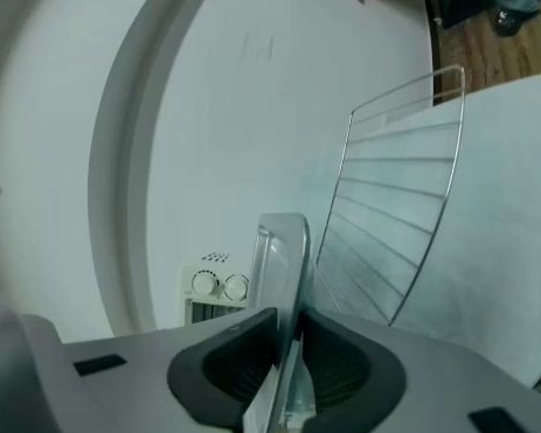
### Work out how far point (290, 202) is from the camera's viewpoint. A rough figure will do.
roughly 0.66 m

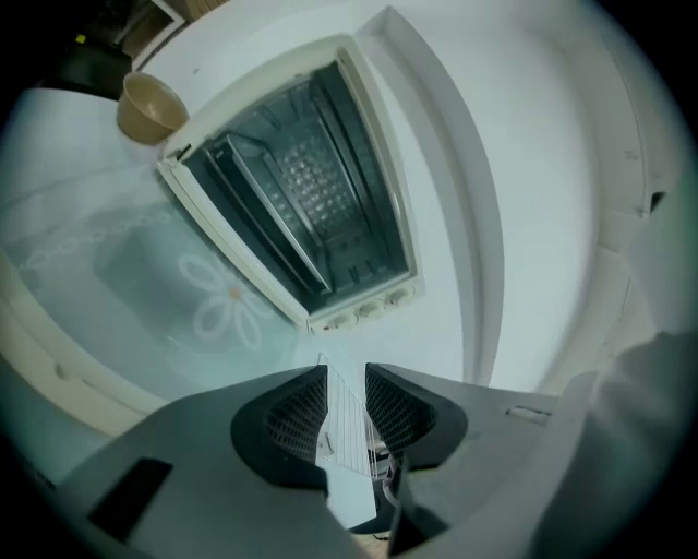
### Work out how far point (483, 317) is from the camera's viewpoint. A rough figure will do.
roughly 0.83 m

